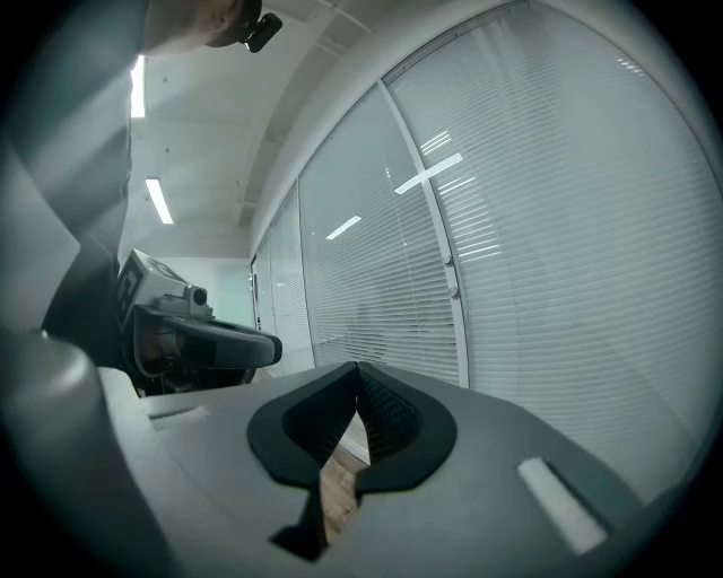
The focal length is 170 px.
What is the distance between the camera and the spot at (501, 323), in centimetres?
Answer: 35.8 centimetres
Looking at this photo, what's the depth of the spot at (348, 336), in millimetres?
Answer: 838 millimetres
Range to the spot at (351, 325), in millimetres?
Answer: 815 millimetres
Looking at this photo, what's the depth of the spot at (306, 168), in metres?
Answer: 1.145 metres
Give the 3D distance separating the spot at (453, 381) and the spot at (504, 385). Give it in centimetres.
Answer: 16.1 centimetres
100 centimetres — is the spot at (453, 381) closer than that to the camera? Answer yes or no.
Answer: yes
